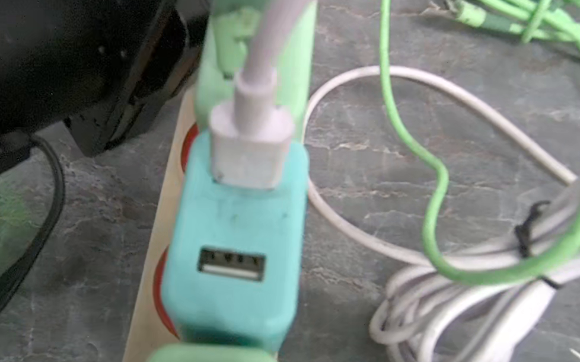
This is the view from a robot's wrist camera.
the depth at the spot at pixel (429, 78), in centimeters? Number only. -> 21.5
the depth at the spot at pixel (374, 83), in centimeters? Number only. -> 21.0
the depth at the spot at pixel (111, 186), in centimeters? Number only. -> 15.8
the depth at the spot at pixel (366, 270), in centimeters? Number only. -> 16.7
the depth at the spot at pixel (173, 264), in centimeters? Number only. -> 6.7
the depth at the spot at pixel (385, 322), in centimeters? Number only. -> 16.0
